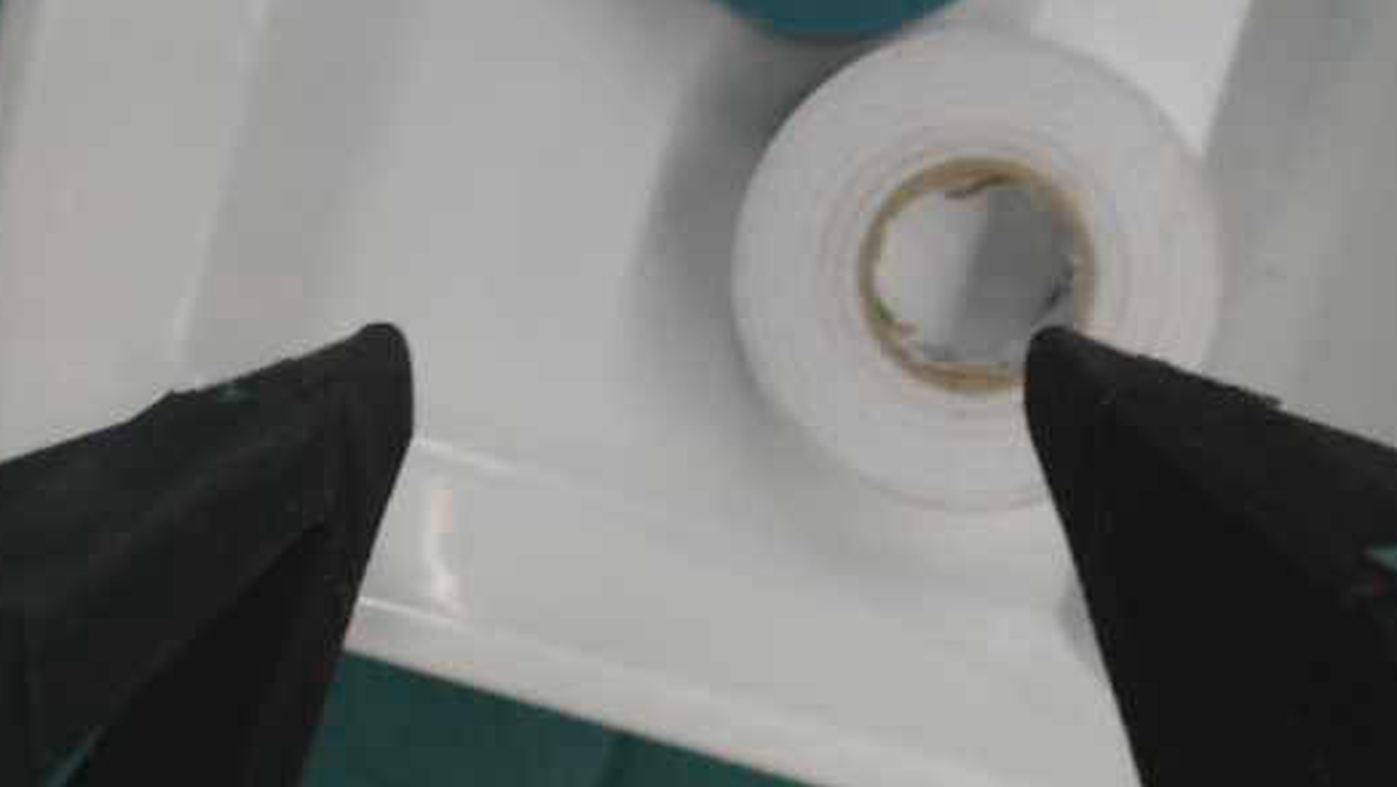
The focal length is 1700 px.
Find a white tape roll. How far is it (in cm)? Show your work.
Location: (978, 186)
Opposite edges: (788, 415), (1149, 104)
Size in the image = √((1149 − 788)² + (415 − 104)²) = 476 px
Real size ≈ 7.5 cm
Distance = focal length × real size ÷ size in the image = 1700 × 7.5 ÷ 476 = 26.8 cm
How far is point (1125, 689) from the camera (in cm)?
13.8
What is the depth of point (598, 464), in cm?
29.5
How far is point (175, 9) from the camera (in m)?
0.277
